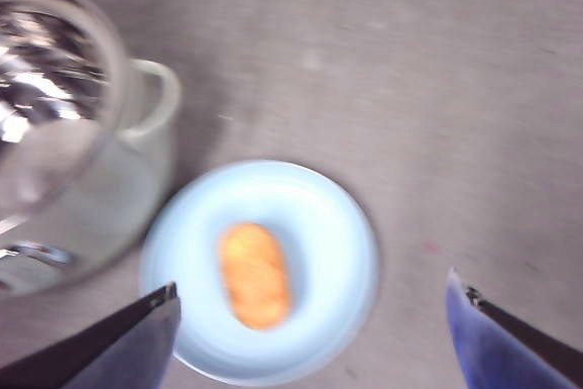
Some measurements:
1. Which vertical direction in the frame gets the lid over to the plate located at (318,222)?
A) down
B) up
A
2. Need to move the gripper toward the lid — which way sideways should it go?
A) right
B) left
B
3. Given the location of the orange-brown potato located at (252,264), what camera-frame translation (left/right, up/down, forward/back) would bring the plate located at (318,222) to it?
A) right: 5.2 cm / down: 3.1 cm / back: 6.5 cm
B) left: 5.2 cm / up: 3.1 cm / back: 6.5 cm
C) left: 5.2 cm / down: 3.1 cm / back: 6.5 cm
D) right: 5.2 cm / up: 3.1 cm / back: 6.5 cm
C
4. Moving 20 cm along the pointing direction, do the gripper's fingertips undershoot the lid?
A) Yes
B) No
A
